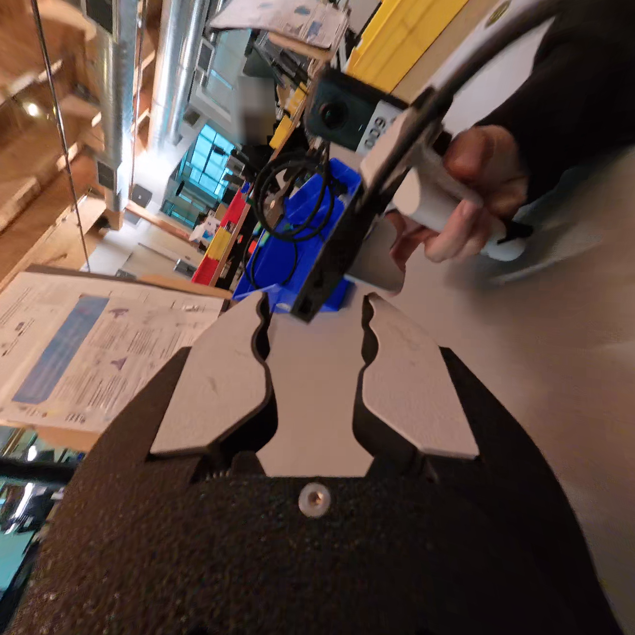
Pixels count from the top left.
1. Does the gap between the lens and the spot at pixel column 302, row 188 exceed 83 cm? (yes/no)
No.
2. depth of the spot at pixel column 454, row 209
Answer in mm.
Around 172 mm.
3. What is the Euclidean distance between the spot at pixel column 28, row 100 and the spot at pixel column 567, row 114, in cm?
Around 552.3 cm.
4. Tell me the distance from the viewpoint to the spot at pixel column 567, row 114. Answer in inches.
Around 6.7 in.
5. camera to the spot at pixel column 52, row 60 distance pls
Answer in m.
Around 2.964 m.
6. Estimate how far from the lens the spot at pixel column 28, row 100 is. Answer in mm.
Around 3308 mm.
